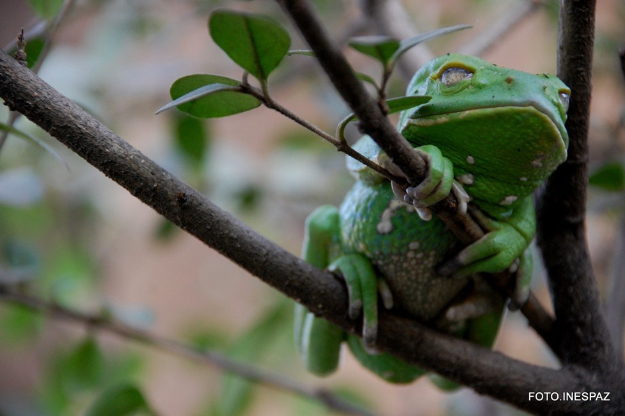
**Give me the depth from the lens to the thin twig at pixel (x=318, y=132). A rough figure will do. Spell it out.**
Fifteen centimetres

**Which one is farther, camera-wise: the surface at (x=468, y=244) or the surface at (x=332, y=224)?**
The surface at (x=332, y=224)

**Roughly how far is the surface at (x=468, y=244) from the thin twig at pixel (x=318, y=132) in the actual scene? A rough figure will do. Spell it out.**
Five centimetres

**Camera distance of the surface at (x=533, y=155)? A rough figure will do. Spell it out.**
Seventeen centimetres

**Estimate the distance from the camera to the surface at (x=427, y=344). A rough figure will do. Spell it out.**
Nineteen centimetres

